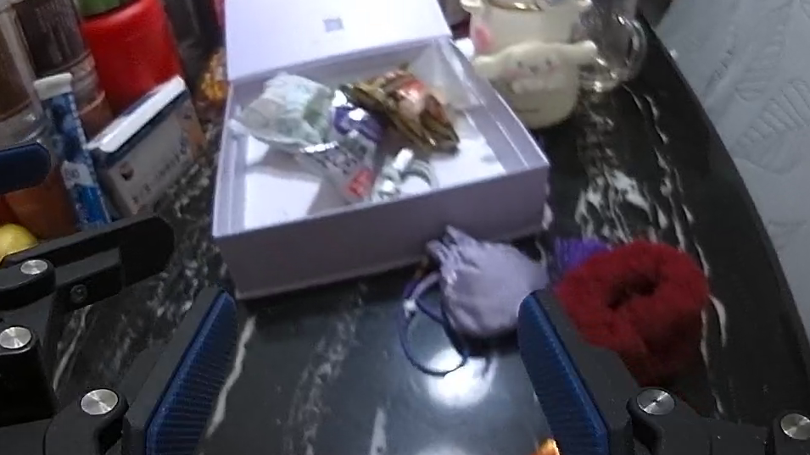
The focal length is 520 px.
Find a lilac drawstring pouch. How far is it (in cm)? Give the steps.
Position in the image: (487, 282)
Edge pixels: (450, 324), (501, 242)
Span in pixels = sqrt((501 - 450)^2 + (324 - 242)^2) = 97 px
Physical span: about 5.7 cm
Depth = focal length * physical span / span in pixels = 520 * 5.7 / 97 = 30.6 cm
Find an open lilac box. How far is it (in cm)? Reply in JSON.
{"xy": [372, 240], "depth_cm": 33.2}
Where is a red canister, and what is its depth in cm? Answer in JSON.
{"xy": [131, 49], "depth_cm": 44.9}
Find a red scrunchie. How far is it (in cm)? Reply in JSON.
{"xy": [635, 299], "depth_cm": 25.1}
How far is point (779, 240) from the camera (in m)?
0.388
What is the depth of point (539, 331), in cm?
10.5
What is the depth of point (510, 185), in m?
0.329
